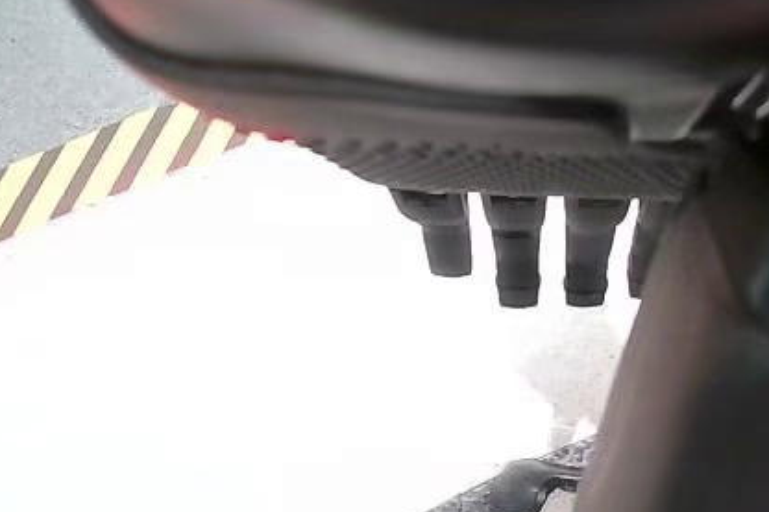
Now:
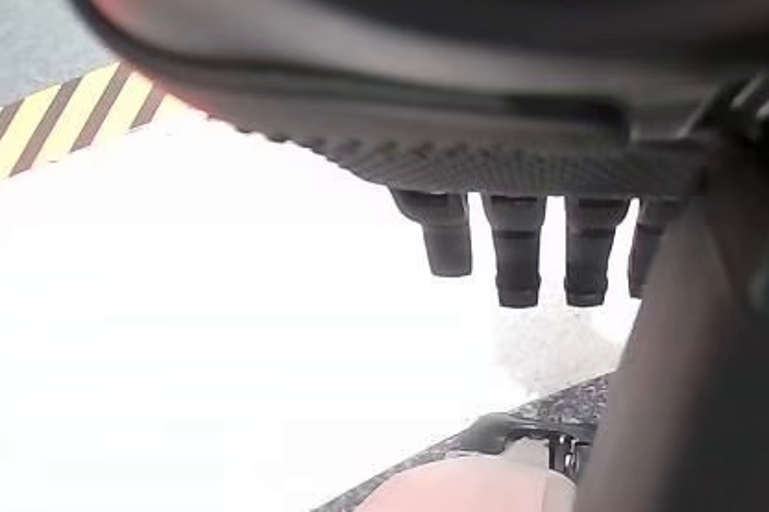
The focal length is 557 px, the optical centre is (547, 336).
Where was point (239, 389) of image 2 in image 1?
[270, 432]
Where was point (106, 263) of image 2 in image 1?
[142, 306]
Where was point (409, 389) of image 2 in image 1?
[439, 433]
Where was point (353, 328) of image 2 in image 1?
[384, 371]
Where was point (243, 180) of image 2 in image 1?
[276, 223]
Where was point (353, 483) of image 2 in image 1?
out of view
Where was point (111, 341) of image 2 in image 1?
[146, 384]
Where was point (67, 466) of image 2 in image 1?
[100, 510]
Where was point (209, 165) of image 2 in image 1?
[244, 208]
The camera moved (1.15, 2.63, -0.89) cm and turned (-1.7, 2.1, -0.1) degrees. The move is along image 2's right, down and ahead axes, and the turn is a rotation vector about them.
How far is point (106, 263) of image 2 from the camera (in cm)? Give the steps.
Match in image 1: (142, 306)
Lens distortion: small
Without the rotation = (142, 306) rotated by (1.7, -2.1, 0.1) degrees = (109, 288)
Disparity in y = 288 - 263 = 25 px
Pixels from centre = 288 - 336 = -48 px
Depth = (focal length * move down - pixels from centre * move ahead) / disparity = (557 * 2.63 - (-48) * (-0.89)) / 25 = (1464.91 - 42.72) / 25 = 1422.19 / 25 = 56.9 cm
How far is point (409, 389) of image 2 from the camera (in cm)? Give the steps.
Match in image 1: (439, 433)
Lens distortion: small
Without the rotation = (439, 433) rotated by (1.7, -2.1, 0.1) degrees = (418, 417)
Disparity in y = 417 - 389 = 28 px
Pixels from centre = 417 - 336 = 81 px
Depth = (focal length * move down - pixels from centre * move ahead) / disparity = (557 * 2.63 - 81 * (-0.89)) / 28 = (1464.91 - (-72.09)) / 28 = 1537 / 28 = 54.9 cm
